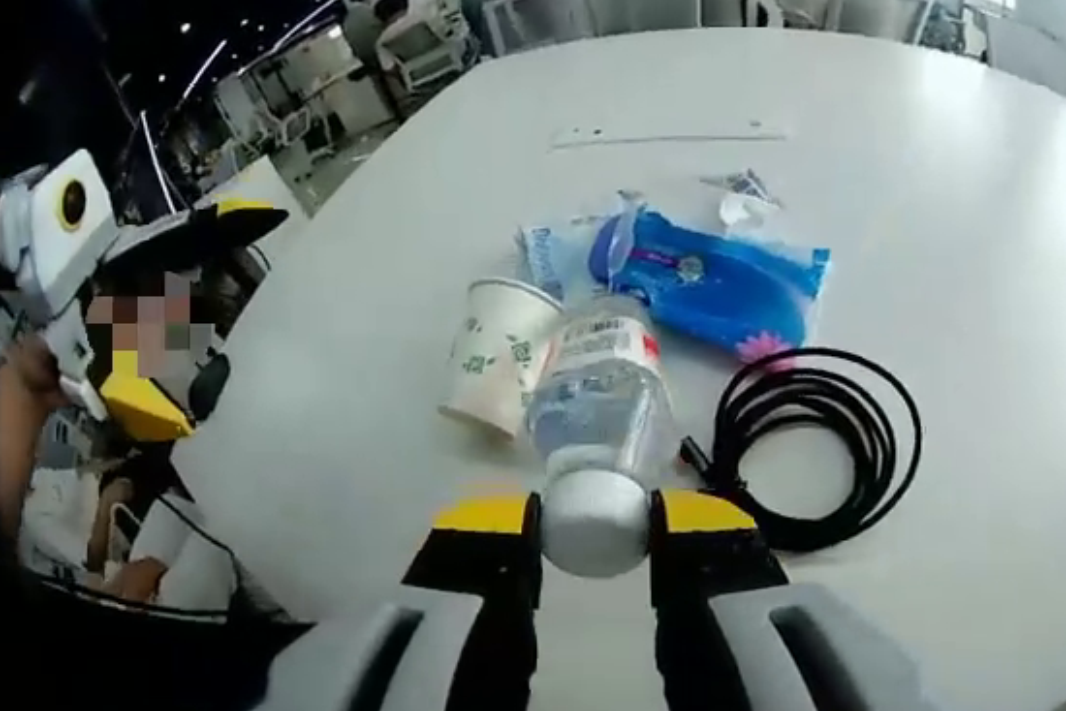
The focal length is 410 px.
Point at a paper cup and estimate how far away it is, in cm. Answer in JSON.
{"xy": [499, 355], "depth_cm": 23.4}
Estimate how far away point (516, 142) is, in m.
0.553
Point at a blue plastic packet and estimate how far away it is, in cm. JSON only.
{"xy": [743, 297], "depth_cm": 24.5}
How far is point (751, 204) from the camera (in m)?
0.240
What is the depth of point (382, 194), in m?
0.579
